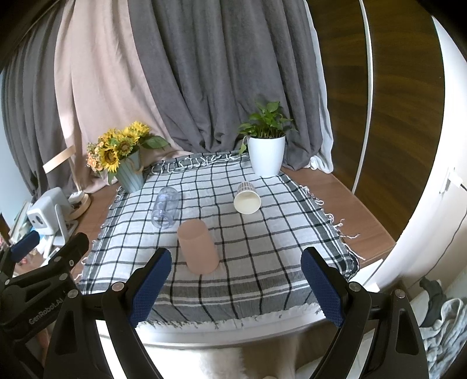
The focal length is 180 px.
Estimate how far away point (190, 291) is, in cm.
32.4
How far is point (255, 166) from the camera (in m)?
0.666
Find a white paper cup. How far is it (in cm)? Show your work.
Position in the image: (247, 198)
Endpoints: (233, 205), (256, 192)
Size in pixels = √((256 - 233)² + (205 - 192)²) = 26 px
Real size ≈ 7.3 cm
Depth = focal length × real size / size in pixels = 180 × 7.3 / 26 = 50.5 cm
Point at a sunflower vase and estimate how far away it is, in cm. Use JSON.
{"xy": [125, 160], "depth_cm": 57.2}
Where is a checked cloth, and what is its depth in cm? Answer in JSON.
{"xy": [262, 250], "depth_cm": 39.9}
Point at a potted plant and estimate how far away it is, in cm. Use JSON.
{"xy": [265, 145], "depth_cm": 57.9}
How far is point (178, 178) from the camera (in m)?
0.721
